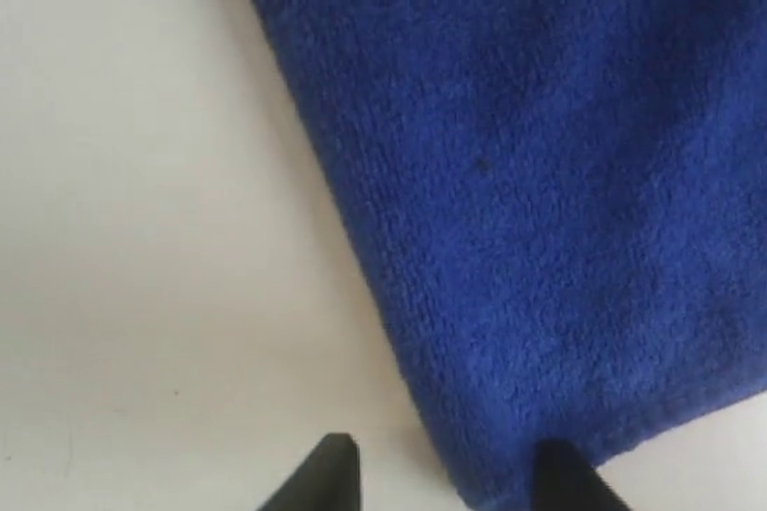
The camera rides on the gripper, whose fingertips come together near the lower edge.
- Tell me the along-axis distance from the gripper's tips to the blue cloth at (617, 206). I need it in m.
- 0.032 m
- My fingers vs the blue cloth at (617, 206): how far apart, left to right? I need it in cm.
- right: 3.5 cm
